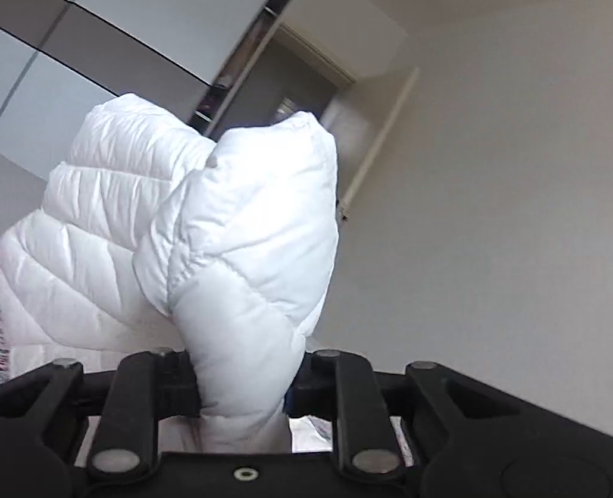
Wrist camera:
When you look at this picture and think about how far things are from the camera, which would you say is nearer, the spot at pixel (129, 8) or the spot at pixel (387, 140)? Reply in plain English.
Out of the spot at pixel (129, 8) and the spot at pixel (387, 140), closest to the camera is the spot at pixel (129, 8).

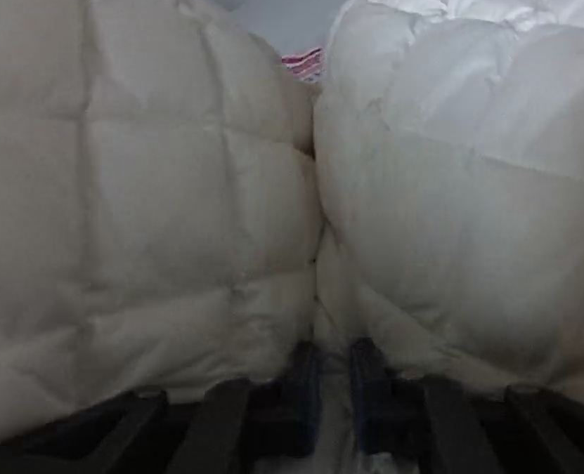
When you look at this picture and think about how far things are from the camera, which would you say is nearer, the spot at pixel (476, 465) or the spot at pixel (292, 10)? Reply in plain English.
Out of the spot at pixel (476, 465) and the spot at pixel (292, 10), closest to the camera is the spot at pixel (476, 465).

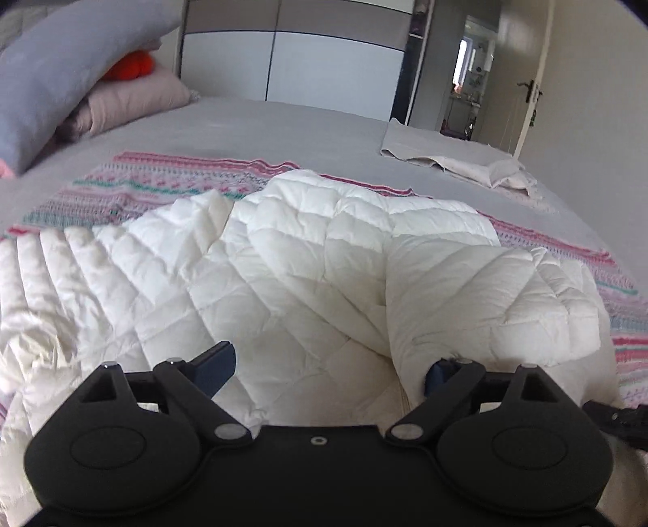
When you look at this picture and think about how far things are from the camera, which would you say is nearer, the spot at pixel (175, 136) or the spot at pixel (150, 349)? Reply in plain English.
Out of the spot at pixel (175, 136) and the spot at pixel (150, 349), closest to the camera is the spot at pixel (150, 349).

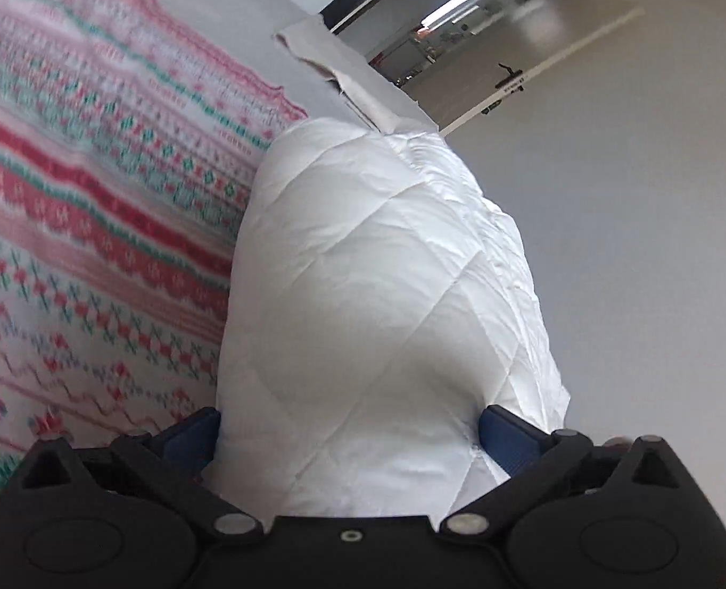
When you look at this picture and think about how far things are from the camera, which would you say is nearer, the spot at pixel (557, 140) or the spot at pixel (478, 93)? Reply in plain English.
Out of the spot at pixel (557, 140) and the spot at pixel (478, 93), closest to the camera is the spot at pixel (557, 140).

